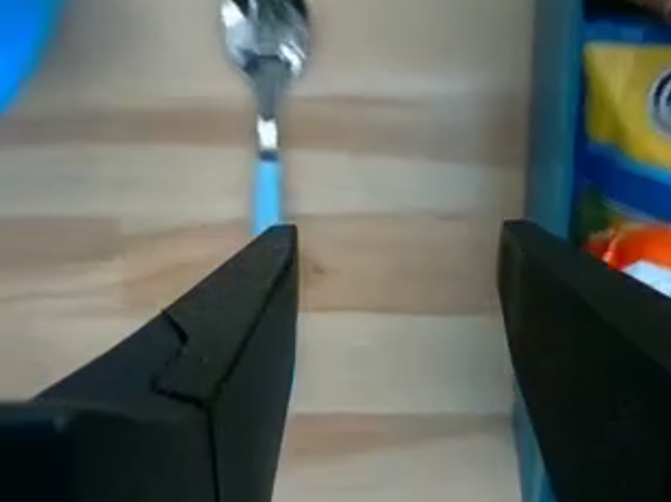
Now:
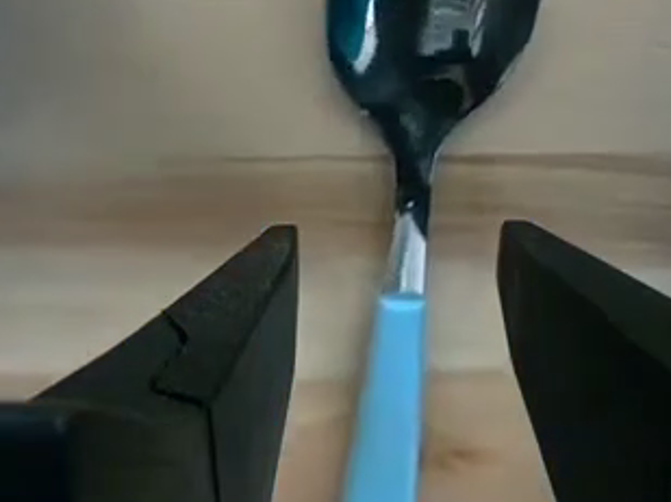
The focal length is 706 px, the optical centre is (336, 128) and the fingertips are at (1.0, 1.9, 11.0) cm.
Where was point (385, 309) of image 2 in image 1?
[259, 170]
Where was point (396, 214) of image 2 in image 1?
[261, 123]
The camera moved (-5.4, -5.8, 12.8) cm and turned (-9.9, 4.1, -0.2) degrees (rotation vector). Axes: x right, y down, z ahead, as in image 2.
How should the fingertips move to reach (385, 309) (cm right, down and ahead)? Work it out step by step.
Same point in image 1: (259, 170)
Lens distortion: small
With the camera's turn undone = (259, 170) rotated by (9.9, -4.1, 0.2) degrees = (207, 47)
Parallax in y = 47 - 309 = -262 px
Pixels from centre = 47 - 128 = -81 px
Depth = (focal length × move down - pixels from centre × move ahead) / parallax = (706 × (-5.8) - (-81) × 12.8) / (-262) = (-4094.8 - (-1036.8)) / (-262) = -3058 / (-262) = 11.7 cm
Right of the camera = (x - centre x) × depth / focal length = (385 - 336) × 11.7 / 706 = 0.8 cm
Down from the camera = (y - centre y) × depth / focal length = (309 - 128) × 11.7 / 706 = 3.0 cm
From the fingertips = (right, down, depth) - fingertips = (0.8, 3.0, 11.7) - (1.0, 1.9, 11.0) = (-0.2, 1.1, 0.7) cm
Between the fingers? maybe
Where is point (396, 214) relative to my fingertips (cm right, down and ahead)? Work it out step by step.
Same point in image 1: (261, 123)
Lens distortion: small
With the camera's turn undone = (261, 123) rotated by (9.9, -4.1, 0.2) degrees = (208, -1)
Parallax in y = -1 - 214 = -215 px
Pixels from centre = -1 - 128 = -129 px
Depth = (focal length × move down - pixels from centre × move ahead) / parallax = (706 × (-5.8) - (-129) × 12.8) / (-215) = (-4094.8 - (-1651.2)) / (-215) = -2443.6 / (-215) = 11.4 cm
Right of the camera = (x - centre x) × depth / focal length = (396 - 336) × 11.4 / 706 = 1.0 cm
Down from the camera = (y - centre y) × depth / focal length = (214 - 128) × 11.4 / 706 = 1.4 cm
From the fingertips = (right, down, depth) - fingertips = (1.0, 1.4, 11.4) - (1.0, 1.9, 11.0) = (0.0, -0.5, 0.4) cm
Between the fingers? maybe
